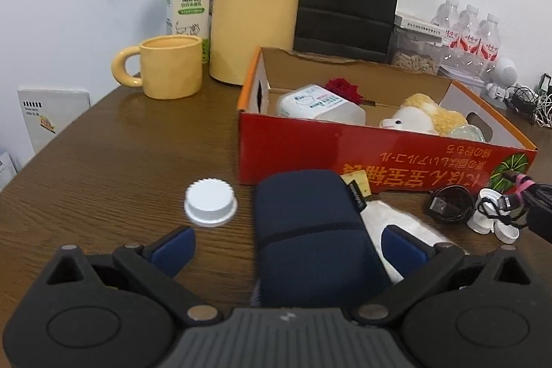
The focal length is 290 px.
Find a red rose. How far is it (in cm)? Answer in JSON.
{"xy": [341, 87], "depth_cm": 40.2}
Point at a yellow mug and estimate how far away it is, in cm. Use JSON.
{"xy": [169, 59], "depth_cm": 35.6}
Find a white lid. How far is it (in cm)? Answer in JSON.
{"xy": [211, 204], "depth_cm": 20.8}
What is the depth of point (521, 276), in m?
0.07
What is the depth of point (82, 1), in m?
0.59
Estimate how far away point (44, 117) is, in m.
0.80
